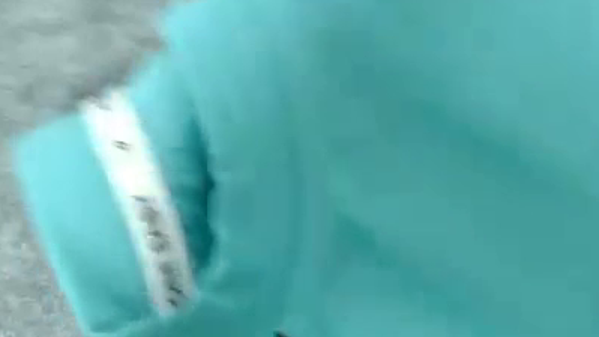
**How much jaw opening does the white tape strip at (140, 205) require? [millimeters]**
11 millimeters.

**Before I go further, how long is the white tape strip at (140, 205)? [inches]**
2.0 inches.

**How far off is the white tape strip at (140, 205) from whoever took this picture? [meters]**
0.147 meters.

